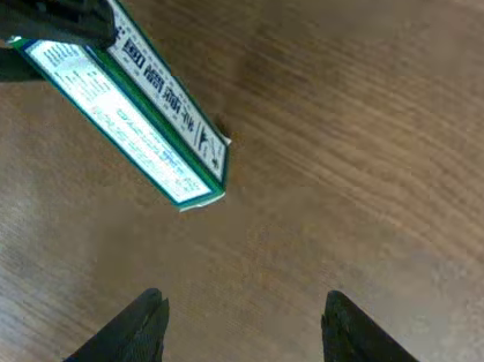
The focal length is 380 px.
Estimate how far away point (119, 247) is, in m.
0.202
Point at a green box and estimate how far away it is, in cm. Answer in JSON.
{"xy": [118, 82], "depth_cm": 12.5}
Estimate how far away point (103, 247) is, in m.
0.204
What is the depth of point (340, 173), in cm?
18.3
